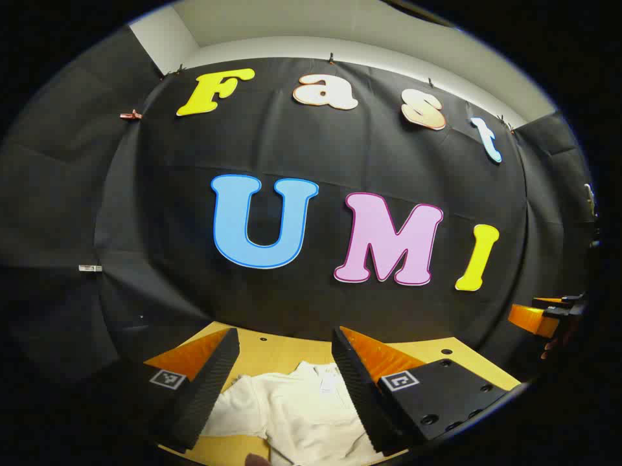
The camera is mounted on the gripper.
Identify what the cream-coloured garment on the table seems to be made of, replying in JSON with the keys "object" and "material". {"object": "cream-coloured garment", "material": "fabric"}
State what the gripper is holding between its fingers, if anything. The gripper isn't holding anything between its fingers.
Please compute the straight-line distance between the wooden table located at <275, 353> and the black cloth wall located at <328, 162>. Measure in cm. It comes to 71.8 centimetres.
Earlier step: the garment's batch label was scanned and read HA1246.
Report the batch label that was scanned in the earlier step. The batch label scanned earlier was HA1246.
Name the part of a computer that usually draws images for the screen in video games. The graphics card (GPU).
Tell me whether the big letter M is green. No, it isn't green.
